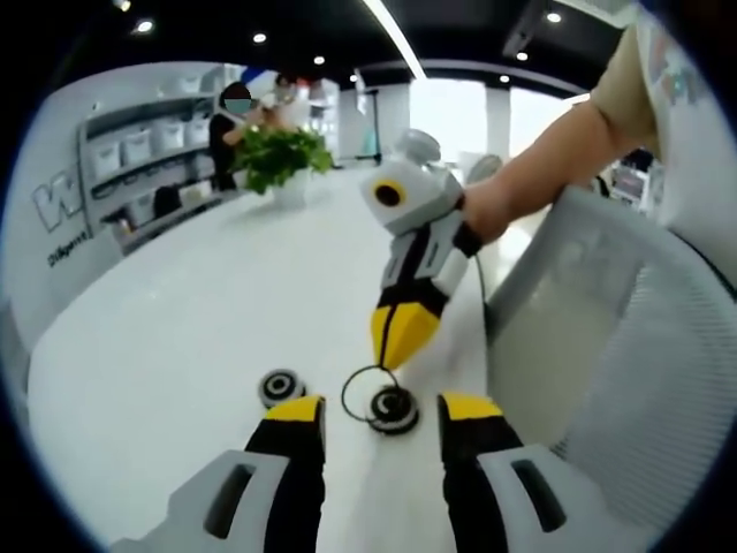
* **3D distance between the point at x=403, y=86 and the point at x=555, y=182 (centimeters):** 551.5
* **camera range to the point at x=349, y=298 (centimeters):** 32.5
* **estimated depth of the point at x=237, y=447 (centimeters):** 14.8
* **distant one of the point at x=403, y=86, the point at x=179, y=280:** point at x=403, y=86
